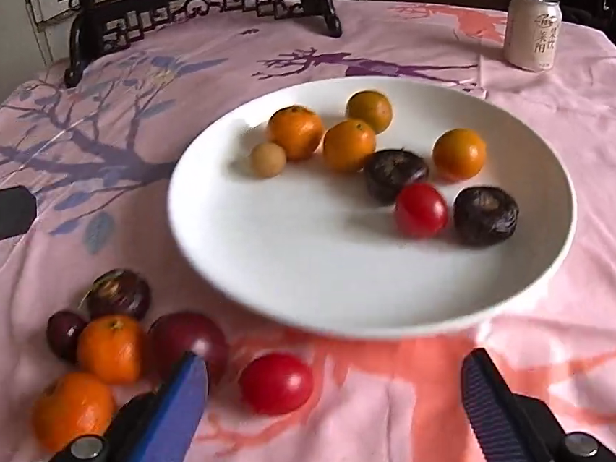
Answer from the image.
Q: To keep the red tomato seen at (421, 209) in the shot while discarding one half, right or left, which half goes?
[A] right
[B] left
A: [B]
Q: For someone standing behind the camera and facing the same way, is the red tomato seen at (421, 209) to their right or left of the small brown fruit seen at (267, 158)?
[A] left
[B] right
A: [B]
